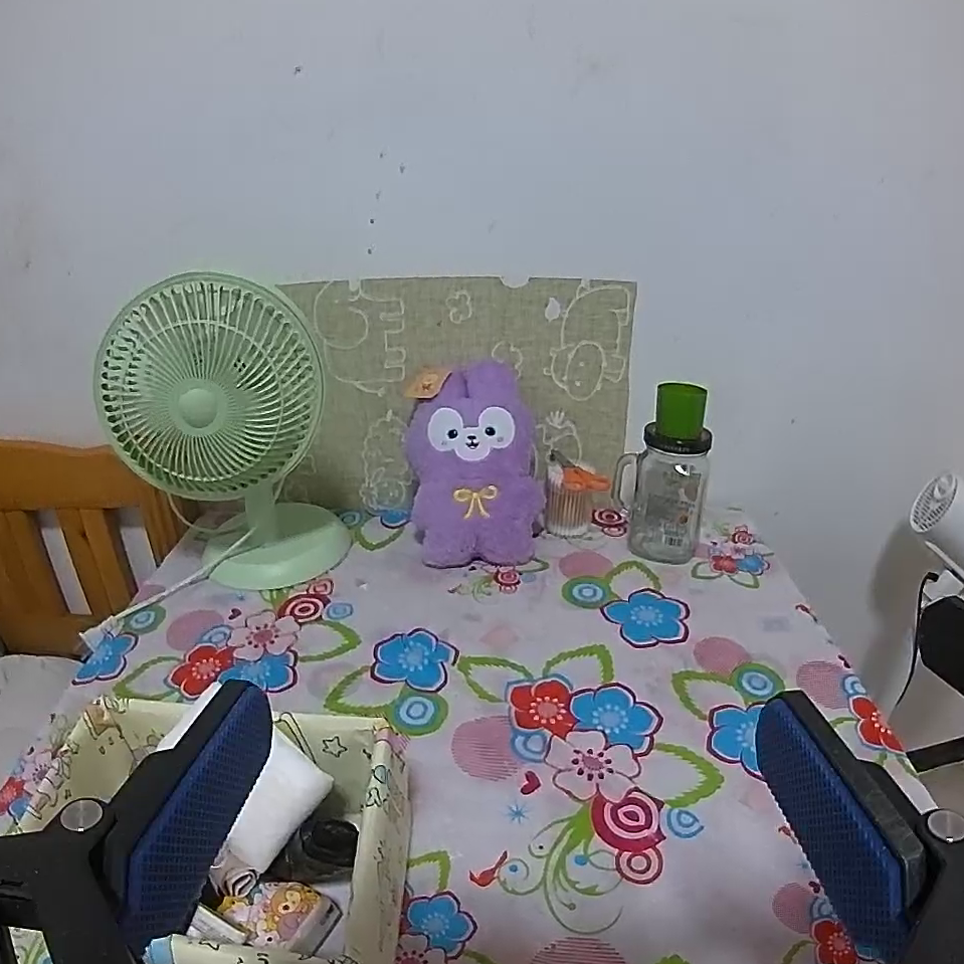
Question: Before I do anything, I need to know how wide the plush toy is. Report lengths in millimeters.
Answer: ~125 mm

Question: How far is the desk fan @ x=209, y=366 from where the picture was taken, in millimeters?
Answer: ~461 mm

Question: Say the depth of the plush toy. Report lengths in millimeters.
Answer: ~632 mm

